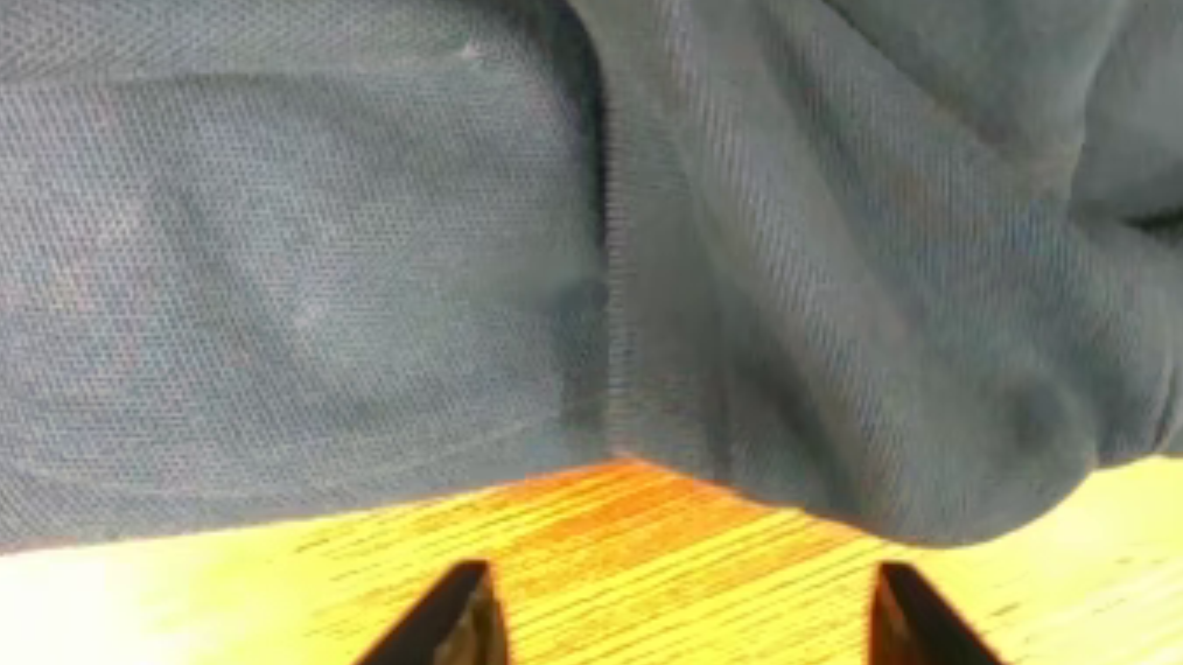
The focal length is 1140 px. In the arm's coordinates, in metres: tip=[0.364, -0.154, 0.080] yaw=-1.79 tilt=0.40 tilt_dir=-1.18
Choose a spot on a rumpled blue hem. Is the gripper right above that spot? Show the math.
Rumpled blue hem: at (621, 183)
Going straight down, the gripper lands at: (502, 307)
Gap right in the picture: about 0.017 m
Gap up in the picture: about 0.020 m
Picture right, in the arm's axes = (cos(yaw), sin(yaw)) = (cos(-1.79), sin(-1.79)) = (-0.217, -0.976)
Picture up, in the arm's axes = (-sin(yaw), cos(yaw)) = (0.976, -0.217)
Move = gap right * picture right + gap up * picture up = 0.017 * (-0.217, -0.976) + 0.020 * (0.976, -0.217) = (0.016, -0.021) m
Goal = tip + move = (0.364, -0.154) + (0.016, -0.021) = (0.380, -0.175) m
Distance to move = sqrt(0.016^2 + (-0.021)^2) = 0.026 m
Lined up (within 0.02 m)? 0.026 >= 0.02, so no
